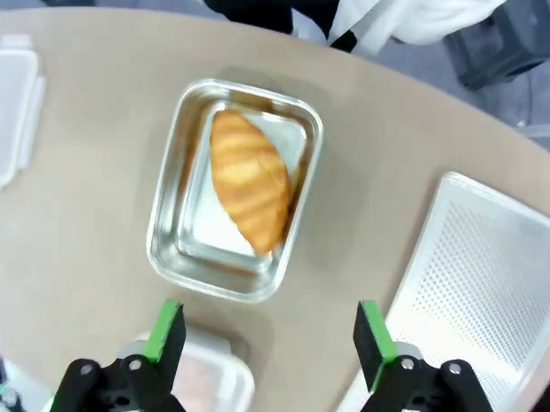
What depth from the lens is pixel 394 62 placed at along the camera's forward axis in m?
1.116

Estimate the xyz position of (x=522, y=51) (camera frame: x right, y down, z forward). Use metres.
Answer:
(0.781, -0.494, 0.716)

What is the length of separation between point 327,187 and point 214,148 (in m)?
0.118

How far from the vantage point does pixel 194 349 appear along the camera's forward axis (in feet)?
0.958

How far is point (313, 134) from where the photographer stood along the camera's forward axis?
0.267 m

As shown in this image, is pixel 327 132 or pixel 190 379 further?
pixel 190 379

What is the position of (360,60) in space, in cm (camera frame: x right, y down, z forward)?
(8.5, -14.6, 29.5)

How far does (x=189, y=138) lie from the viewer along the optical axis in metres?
0.295

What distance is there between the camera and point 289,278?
338mm

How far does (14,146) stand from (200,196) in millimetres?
277

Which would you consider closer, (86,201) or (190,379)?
(86,201)

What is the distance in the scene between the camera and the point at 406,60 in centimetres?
110.8

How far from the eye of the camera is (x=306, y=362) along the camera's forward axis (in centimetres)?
35.6

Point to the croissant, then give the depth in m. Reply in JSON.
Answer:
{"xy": [251, 182], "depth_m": 0.273}

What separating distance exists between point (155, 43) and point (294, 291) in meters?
0.307

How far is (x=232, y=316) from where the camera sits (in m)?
0.349

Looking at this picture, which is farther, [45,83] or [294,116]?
[45,83]

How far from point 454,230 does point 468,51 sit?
1121 mm
